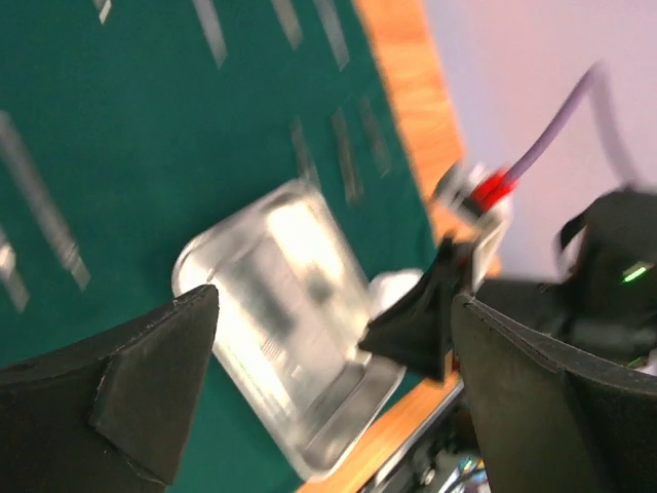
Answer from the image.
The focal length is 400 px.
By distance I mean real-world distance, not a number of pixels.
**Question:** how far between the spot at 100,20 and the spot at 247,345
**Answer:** About 11.8 inches.

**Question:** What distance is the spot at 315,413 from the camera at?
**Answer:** That's 16.0 inches.

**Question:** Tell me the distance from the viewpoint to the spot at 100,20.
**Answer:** Looks like 12.7 inches.

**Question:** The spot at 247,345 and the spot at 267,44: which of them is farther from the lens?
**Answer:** The spot at 267,44 is farther.

